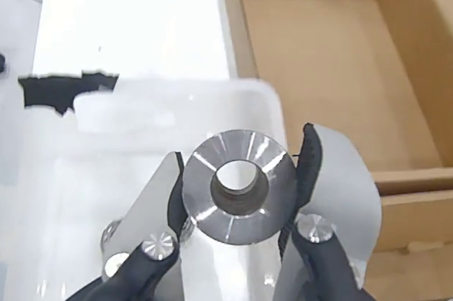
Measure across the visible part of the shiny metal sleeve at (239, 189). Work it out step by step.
True size ~ 3.8 cm
Endpoints: (239, 130), (239, 245)
Apparent size = 245 - 130 = 115 px
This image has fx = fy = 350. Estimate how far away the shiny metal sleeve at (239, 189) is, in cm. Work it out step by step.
Distance from the camera = focal length * true size / apparent size = 350 * 3.8 / 115 = 11.6 cm
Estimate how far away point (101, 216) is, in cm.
29.7
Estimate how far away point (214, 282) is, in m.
0.283
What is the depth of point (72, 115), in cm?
26.1
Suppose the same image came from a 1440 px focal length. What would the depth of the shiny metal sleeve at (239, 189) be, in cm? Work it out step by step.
Distance from the camera = focal length * true size / apparent size = 1440 * 3.8 / 115 = 47.6 cm
